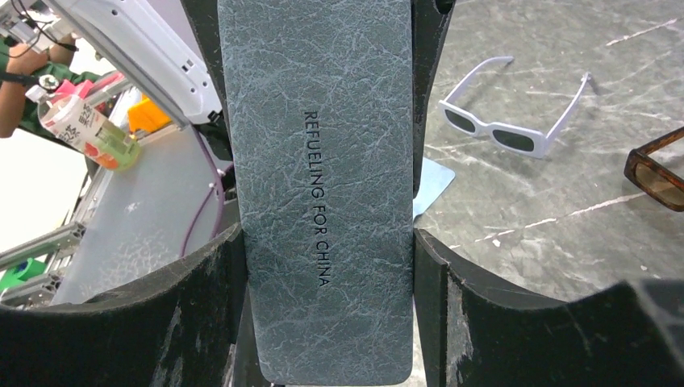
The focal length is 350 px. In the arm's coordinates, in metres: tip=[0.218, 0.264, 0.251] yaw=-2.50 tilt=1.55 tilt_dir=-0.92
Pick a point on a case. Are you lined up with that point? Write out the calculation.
Case: at (319, 185)
Going straight down, the gripper lands at: (334, 235)
Gap right in the image: about 0.007 m (measured in the arm's xy plane; from this camera angle, the point appears left of the landing spot)
Gap up in the image: about 0.002 m
Image right, in the arm's axes = (cos(yaw), sin(yaw)) = (cos(-2.50), sin(-2.50)) = (-0.801, -0.598)
Image up, in the arm's axes = (-sin(yaw), cos(yaw)) = (0.598, -0.801)
Move = gap right * image right + gap up * image up = 0.007 * (-0.801, -0.598) + 0.002 * (0.598, -0.801) = (-0.004, -0.006) m
Target = tip + move = (0.218, 0.264) + (-0.004, -0.006) = (0.214, 0.258) m
Length of the move = sqrt((-0.004)^2 + (-0.006)^2) = 0.007 m
Lined up (within 0.02 m)? 0.007 < 0.02, so yes
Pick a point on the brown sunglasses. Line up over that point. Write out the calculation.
Brown sunglasses: at (657, 173)
Going straight down, the gripper lands at: (334, 235)
Gap right in the image: about 0.221 m
Gap up in the image: about 0.128 m
Image right, in the arm's axes = (cos(yaw), sin(yaw)) = (cos(-2.50), sin(-2.50)) = (-0.801, -0.598)
Image up, in the arm's axes = (-sin(yaw), cos(yaw)) = (0.598, -0.801)
Move = gap right * image right + gap up * image up = 0.221 * (-0.801, -0.598) + 0.128 * (0.598, -0.801) = (-0.100, -0.235) m
Target = tip + move = (0.218, 0.264) + (-0.100, -0.235) = (0.118, 0.029) m
Length of the move = sqrt((-0.100)^2 + (-0.235)^2) = 0.255 m
Lined up to begin with (within 0.02 m)? 0.255 >= 0.02, so no
